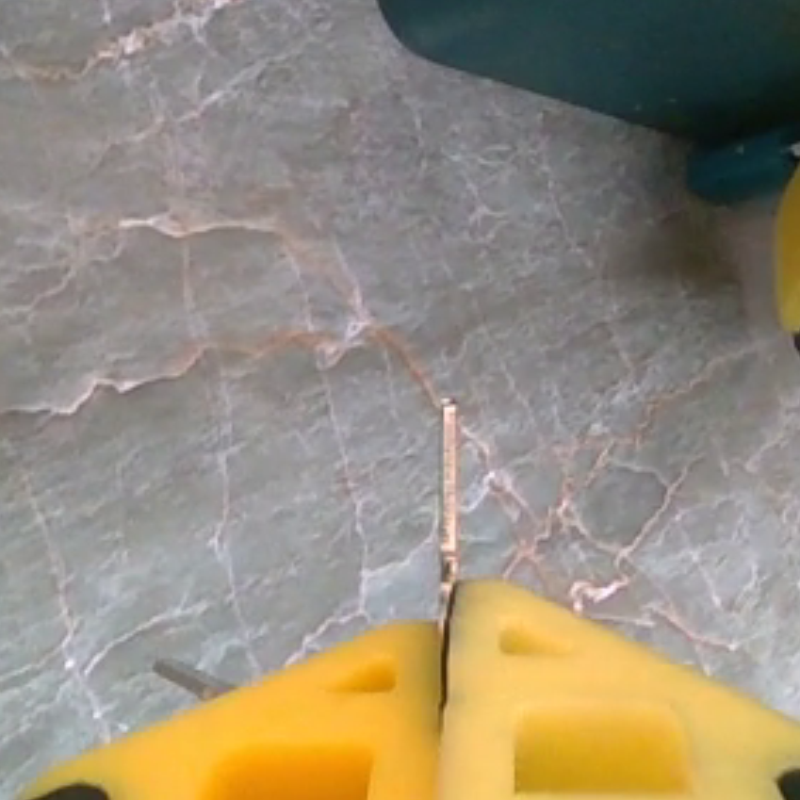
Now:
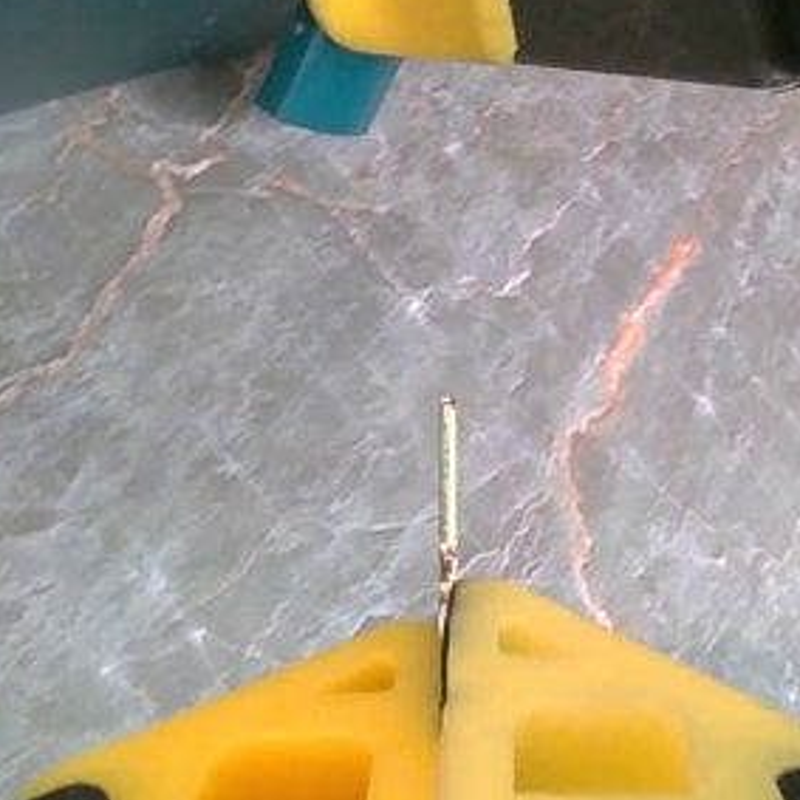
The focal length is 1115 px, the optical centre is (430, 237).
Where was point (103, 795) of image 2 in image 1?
on the gripper
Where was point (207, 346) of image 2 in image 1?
hidden
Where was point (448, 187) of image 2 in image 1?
[790, 625]
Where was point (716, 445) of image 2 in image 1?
out of view
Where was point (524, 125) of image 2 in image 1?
out of view
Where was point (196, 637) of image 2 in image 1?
out of view
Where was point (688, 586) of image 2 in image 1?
out of view
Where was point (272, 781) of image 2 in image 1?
on the gripper
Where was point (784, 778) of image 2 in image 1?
on the gripper
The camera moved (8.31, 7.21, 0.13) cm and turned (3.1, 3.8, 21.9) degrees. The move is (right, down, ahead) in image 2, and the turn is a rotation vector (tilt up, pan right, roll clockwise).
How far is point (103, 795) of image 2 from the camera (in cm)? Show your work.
Same point in image 1: it moves with the camera, so can't triangulate
Depth ≈ 6.4 cm
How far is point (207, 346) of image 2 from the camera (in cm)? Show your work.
Same point in image 1: hidden, so can't triangulate
Depth ≈ 18.5 cm
